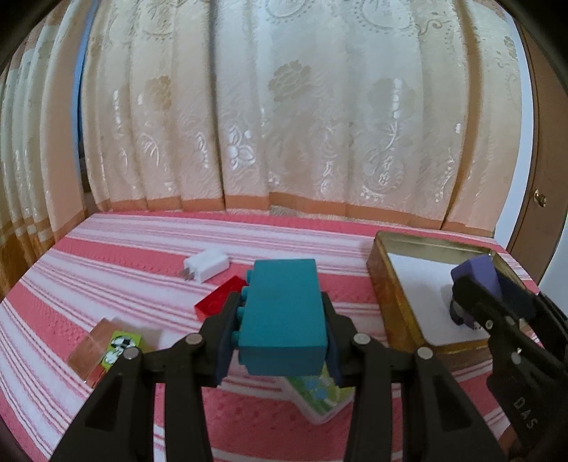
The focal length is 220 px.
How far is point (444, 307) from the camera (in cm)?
21.3
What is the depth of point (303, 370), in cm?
9.0
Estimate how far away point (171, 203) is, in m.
0.42
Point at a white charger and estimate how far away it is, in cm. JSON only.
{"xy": [208, 265], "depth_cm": 25.0}
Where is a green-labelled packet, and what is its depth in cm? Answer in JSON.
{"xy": [321, 396], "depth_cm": 12.1}
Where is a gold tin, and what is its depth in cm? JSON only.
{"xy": [382, 281], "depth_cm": 23.1}
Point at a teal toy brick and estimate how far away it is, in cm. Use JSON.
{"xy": [282, 313], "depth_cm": 9.7}
